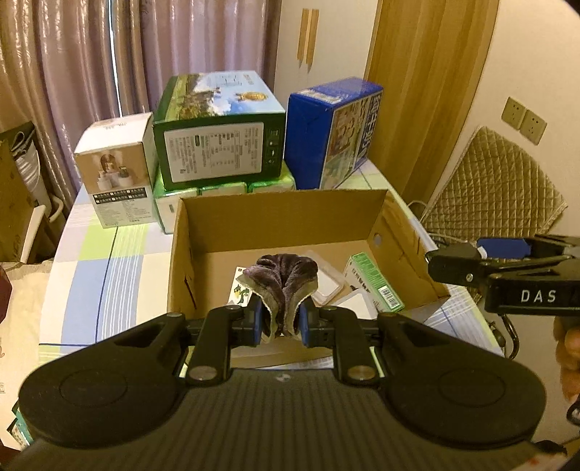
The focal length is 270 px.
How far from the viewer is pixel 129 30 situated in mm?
842

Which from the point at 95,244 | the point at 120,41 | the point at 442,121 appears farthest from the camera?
the point at 120,41

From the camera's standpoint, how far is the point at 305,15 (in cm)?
75.8

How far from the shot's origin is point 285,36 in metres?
1.006

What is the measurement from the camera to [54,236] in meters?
1.077

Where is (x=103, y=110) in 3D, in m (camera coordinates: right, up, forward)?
(-0.935, 0.623, 1.081)

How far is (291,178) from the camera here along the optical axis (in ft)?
1.601

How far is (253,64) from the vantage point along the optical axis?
121.0cm

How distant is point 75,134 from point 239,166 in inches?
52.72

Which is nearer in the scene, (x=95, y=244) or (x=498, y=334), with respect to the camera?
(x=95, y=244)

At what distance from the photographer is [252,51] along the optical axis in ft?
3.792

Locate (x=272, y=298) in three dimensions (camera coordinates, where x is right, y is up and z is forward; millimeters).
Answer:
(-5, -35, 134)

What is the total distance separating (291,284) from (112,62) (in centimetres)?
140.4

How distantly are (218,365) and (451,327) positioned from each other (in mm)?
479

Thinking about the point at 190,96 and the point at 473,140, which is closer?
the point at 190,96

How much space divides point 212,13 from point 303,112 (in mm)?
1015

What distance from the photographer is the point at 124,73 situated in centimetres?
96.9

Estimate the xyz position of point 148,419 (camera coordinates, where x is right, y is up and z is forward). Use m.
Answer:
(-0.028, -0.039, 0.040)

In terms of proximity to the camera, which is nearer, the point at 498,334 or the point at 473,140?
the point at 498,334

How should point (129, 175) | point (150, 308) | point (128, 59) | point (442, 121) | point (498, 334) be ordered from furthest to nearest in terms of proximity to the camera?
point (128, 59) > point (442, 121) > point (498, 334) > point (129, 175) > point (150, 308)

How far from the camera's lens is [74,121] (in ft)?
3.448

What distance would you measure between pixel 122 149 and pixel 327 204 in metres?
0.350

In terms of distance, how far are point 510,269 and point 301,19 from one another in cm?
110.6
